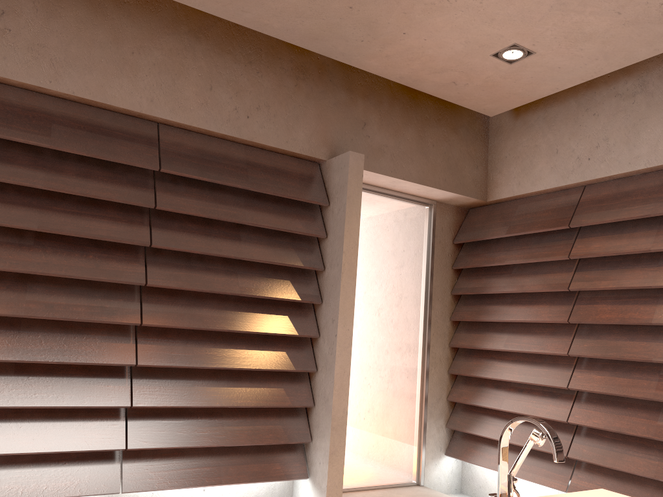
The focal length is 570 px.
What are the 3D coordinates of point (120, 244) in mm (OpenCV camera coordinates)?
(-1024, -20, 2791)

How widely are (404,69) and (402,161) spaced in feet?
2.14

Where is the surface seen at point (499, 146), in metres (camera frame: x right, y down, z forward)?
(1.20, -0.73, 4.11)

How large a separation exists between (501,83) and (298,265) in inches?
62.9

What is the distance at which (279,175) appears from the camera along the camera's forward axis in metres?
3.25

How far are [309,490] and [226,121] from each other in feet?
6.71

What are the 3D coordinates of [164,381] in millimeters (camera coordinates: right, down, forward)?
(-813, 649, 2799)

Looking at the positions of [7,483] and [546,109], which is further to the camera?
[546,109]

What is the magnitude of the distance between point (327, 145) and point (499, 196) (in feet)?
4.47

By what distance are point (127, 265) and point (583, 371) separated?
2.55 m

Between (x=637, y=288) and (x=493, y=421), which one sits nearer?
(x=637, y=288)

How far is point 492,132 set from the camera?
4.19 meters

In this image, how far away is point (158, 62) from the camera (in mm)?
2947

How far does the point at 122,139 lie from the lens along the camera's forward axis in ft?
9.21

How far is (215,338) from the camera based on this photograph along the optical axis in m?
2.97

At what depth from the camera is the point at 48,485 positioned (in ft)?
8.09

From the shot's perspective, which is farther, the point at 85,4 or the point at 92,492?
the point at 85,4

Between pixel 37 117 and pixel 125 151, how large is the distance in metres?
0.40

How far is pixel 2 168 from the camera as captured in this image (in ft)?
8.16

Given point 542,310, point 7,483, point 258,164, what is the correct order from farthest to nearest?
point 542,310
point 258,164
point 7,483

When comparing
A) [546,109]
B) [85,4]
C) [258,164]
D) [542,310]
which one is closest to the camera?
[85,4]

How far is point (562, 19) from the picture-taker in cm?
268

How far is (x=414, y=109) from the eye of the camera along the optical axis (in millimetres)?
3847
